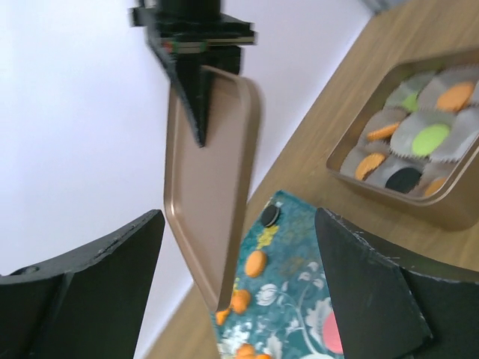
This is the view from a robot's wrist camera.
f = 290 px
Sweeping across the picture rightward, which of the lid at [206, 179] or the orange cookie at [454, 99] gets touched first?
the lid
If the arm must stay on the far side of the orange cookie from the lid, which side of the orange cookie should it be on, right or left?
right
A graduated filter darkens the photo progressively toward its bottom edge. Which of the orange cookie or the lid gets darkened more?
the lid
